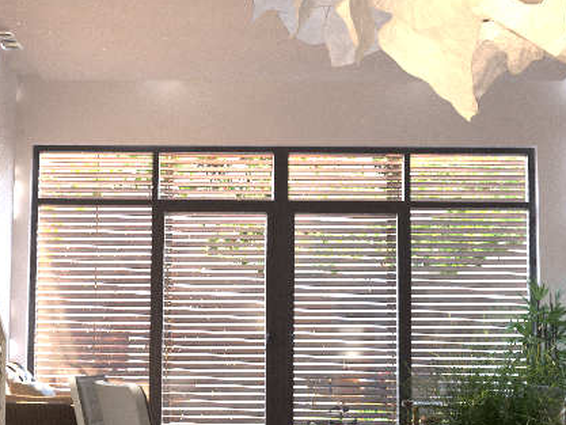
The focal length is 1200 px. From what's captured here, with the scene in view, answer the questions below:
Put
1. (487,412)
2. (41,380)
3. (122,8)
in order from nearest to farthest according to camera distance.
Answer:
1. (487,412)
2. (122,8)
3. (41,380)

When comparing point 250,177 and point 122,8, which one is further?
point 250,177

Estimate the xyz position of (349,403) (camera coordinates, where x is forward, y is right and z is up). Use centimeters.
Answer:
(1082, 59, -171)

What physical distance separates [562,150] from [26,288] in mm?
4956

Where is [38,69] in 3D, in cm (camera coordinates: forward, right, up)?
(1020, -210, 122)

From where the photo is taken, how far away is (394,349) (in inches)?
429

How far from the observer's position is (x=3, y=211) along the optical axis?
33.7ft

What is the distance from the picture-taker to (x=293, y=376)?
10752mm

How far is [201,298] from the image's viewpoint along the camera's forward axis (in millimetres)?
10885

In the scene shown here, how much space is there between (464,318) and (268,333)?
177cm

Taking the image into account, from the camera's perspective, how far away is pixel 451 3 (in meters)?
2.34

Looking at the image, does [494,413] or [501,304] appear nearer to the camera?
[494,413]

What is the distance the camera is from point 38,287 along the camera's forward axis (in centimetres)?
1084

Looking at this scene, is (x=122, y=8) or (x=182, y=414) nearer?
(x=122, y=8)

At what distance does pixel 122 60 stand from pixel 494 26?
7.49 metres

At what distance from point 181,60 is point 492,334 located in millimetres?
3725

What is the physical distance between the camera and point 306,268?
1096cm

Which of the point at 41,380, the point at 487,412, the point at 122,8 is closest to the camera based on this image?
the point at 487,412

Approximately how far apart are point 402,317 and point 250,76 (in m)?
2.53

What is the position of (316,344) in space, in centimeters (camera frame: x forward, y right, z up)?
(1087, 30, -119)

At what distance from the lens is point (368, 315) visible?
35.8 ft

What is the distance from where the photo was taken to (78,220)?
10925 millimetres

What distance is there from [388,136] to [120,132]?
7.97 feet
